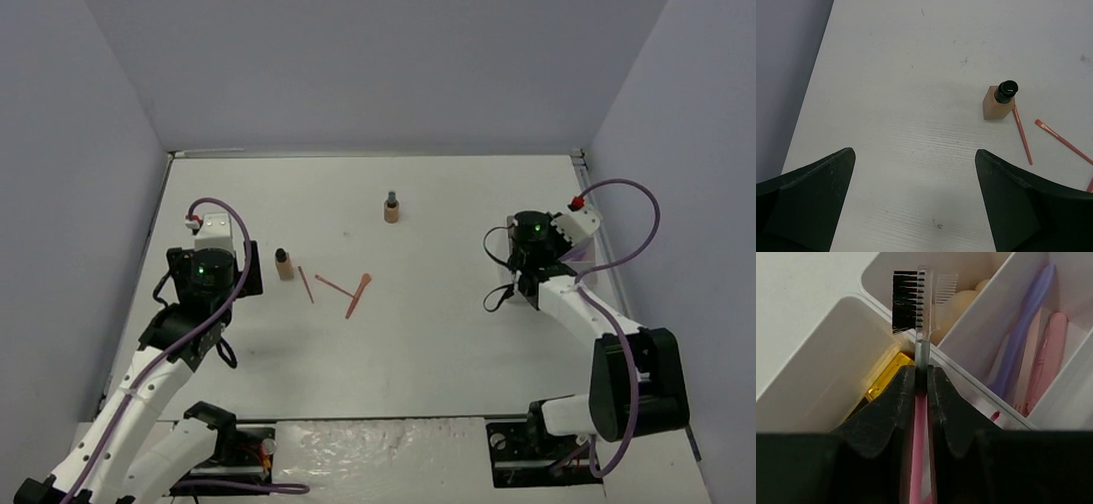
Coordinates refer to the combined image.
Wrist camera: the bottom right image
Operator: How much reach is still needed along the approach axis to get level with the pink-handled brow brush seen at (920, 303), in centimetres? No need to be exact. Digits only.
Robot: 1
